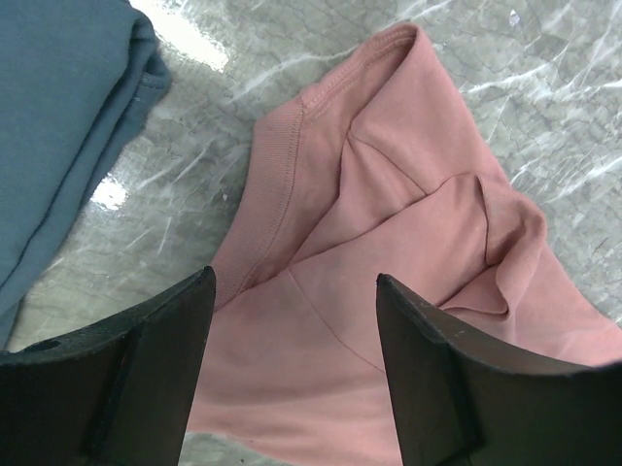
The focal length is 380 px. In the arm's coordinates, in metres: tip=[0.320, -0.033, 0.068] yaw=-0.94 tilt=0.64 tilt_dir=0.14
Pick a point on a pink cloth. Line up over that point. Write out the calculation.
Pink cloth: pixel (374, 177)
Going straight down, the gripper lands at: (263, 236)
Offset right in the picture ≈ 0.058 m
Offset up in the picture ≈ 0.031 m
Picture right, in the arm's axes = (cos(yaw), sin(yaw)) = (cos(-0.94), sin(-0.94)) = (0.590, -0.808)
Picture up, in the arm's axes = (-sin(yaw), cos(yaw)) = (0.808, 0.590)
Move = offset right · picture right + offset up · picture up = 0.058 · (0.590, -0.808) + 0.031 · (0.808, 0.590) = (0.059, -0.029) m
Target = tip + move = (0.320, -0.033) + (0.059, -0.029) = (0.379, -0.062) m
Length of the move = √(0.059² + (-0.029)²) = 0.066 m
Lined up before the move (within 0.02 m)? 0.066 ≥ 0.02, so no
